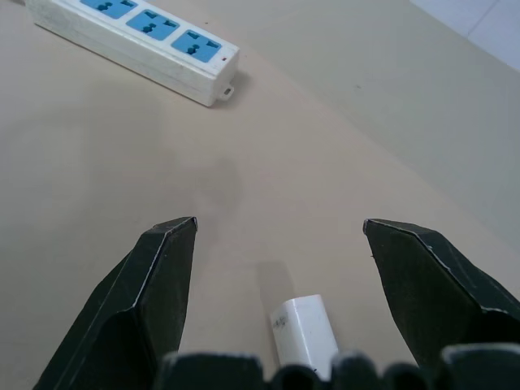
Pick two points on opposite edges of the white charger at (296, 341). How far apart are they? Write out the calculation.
Real span: about 3.2 cm
Opposite edges: (276, 346), (332, 333)
Apparent span = sqrt((332 - 276)^2 + (346 - 333)^2) = 57 px
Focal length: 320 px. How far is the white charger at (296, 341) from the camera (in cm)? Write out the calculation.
Distance = focal length * real span / apparent span = 320 * 3.2 / 57 = 18.0 cm
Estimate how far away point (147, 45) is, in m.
0.25
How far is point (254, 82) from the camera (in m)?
0.32
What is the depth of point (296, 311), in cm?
17.4
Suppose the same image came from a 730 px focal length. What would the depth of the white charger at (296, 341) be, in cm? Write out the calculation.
Distance = focal length * real span / apparent span = 730 * 3.2 / 57 = 41.0 cm
